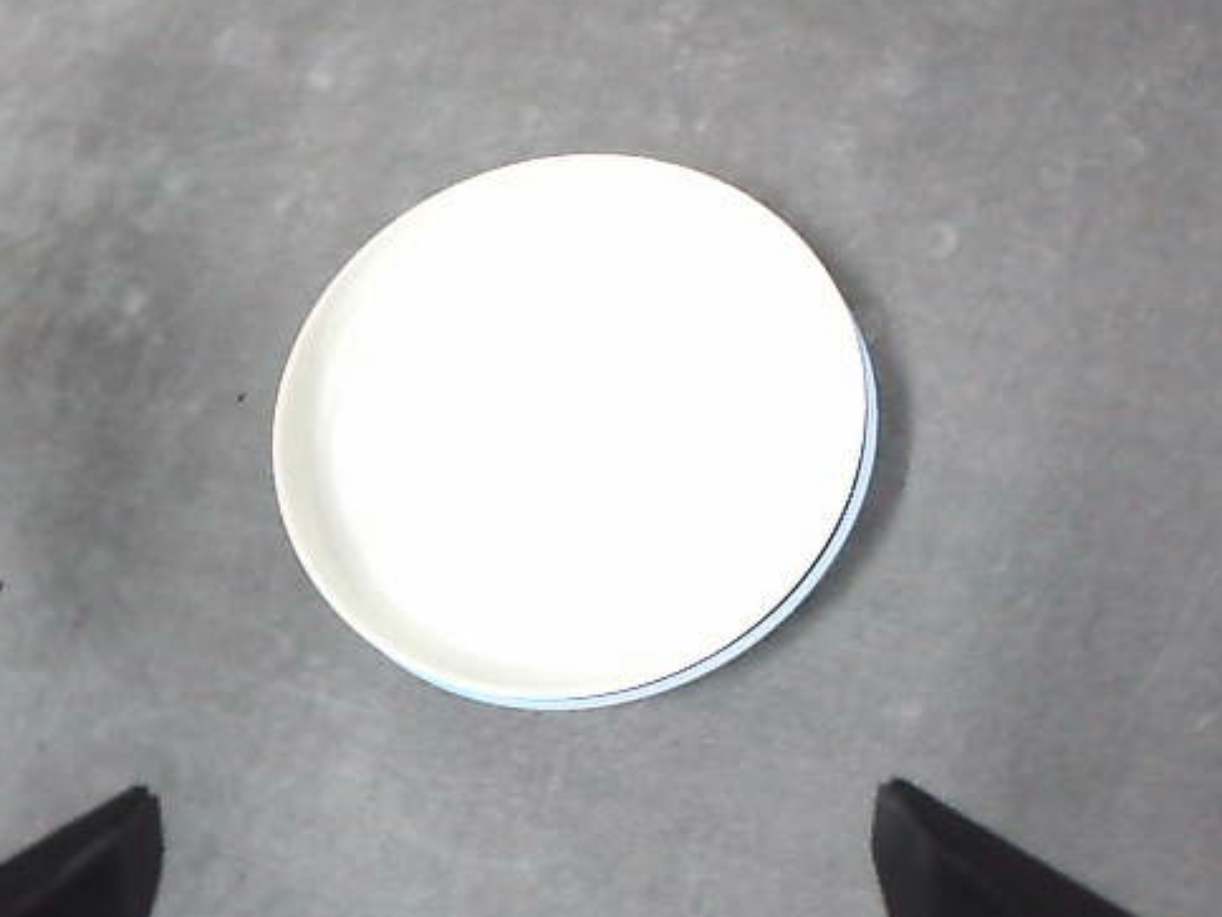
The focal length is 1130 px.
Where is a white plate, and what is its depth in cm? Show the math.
Pixel: (579, 413)
Edges: (306, 565), (839, 299)
Span in pixels = sqrt((839 - 306)**2 + (565 - 299)**2) = 596 px
Real span ~ 20.4 cm
Depth = focal length * real span / span in pixels = 1130 * 20.4 / 596 = 38.7 cm
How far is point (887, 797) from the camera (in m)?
0.12
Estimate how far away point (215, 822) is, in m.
0.39
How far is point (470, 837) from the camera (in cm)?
36.8
